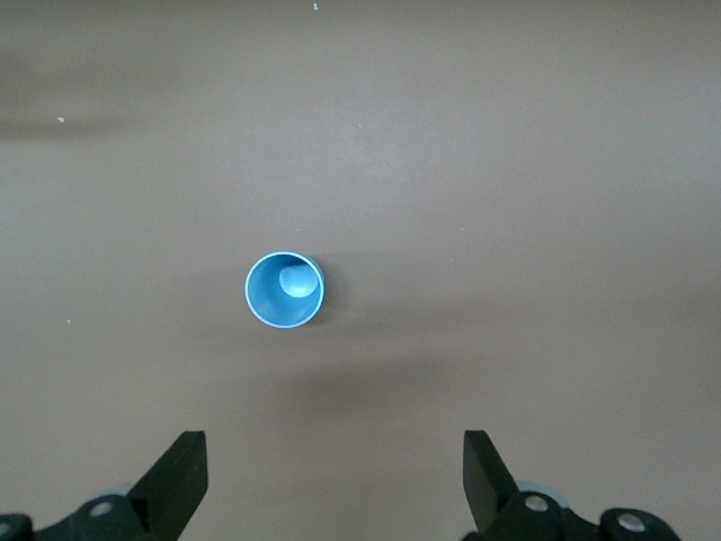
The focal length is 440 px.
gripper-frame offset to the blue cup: left 0.087m; up 0.020m; forward 0.387m
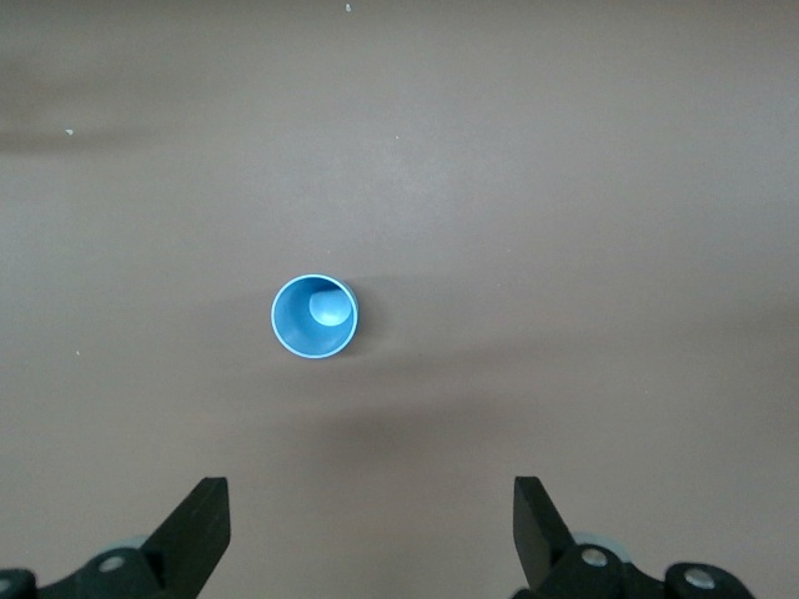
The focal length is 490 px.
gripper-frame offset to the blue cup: left 0.091m; up 0.024m; forward 0.391m
